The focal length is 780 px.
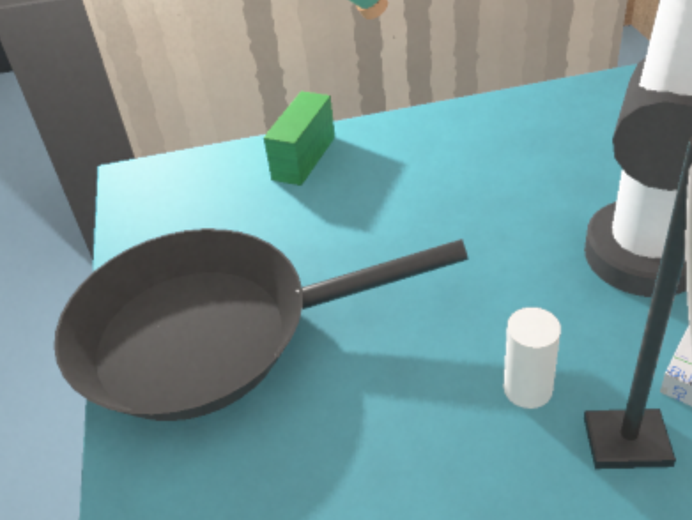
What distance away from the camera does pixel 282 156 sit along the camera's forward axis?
0.946 m

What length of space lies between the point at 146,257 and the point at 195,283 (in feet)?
0.198

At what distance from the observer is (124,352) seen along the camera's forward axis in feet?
2.605

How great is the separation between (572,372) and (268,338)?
11.72 inches

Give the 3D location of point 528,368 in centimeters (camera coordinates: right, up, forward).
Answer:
(15.6, -9.3, 66.7)

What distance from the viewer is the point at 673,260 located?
0.509m

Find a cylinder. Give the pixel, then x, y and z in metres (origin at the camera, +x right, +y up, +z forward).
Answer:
(531, 356), at (0.157, -0.081, 0.655)

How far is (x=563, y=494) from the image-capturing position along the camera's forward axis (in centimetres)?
64.3

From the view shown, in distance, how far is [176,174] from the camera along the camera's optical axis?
1011mm

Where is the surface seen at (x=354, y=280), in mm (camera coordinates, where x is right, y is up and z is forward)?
(9, -20, 767)

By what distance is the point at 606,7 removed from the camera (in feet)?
4.698

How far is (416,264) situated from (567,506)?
0.257 meters

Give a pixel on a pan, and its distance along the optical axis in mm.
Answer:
[199, 319], 817 mm

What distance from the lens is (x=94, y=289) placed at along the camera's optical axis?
820 millimetres

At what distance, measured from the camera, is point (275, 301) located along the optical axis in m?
0.824
